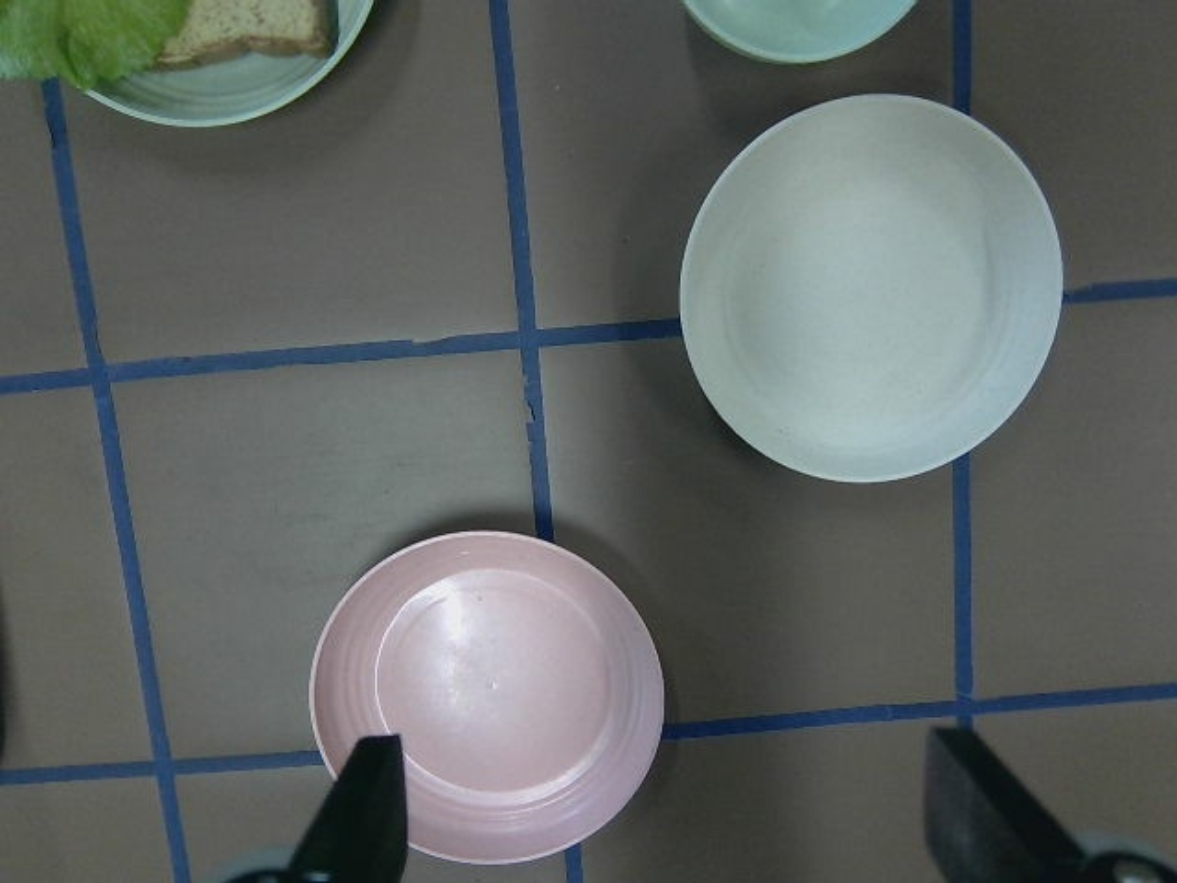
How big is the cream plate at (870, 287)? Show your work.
True size: about 20.3 cm
Opposite edges: (871, 94), (871, 482)
Apparent size = 482 - 94 = 388 px
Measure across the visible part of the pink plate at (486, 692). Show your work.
True size: about 20.2 cm
Opposite edges: (363, 576), (617, 813)
Apparent size = sqrt((617 - 363)^2 + (813 - 576)^2) = 347 px
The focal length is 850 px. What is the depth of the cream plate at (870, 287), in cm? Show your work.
Depth = focal length * true size / apparent size = 850 * 20.3 / 388 = 44.5 cm
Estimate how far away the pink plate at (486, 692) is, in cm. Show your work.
Depth = focal length * true size / apparent size = 850 * 20.2 / 347 = 49.5 cm
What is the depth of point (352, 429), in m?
0.489
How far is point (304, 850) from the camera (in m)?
0.113
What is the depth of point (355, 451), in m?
0.491
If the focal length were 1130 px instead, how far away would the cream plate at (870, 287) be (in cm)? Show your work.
Depth = focal length * true size / apparent size = 1130 * 20.3 / 388 = 59.1 cm
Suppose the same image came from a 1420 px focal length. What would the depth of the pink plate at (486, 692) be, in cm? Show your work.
Depth = focal length * true size / apparent size = 1420 * 20.2 / 347 = 82.7 cm
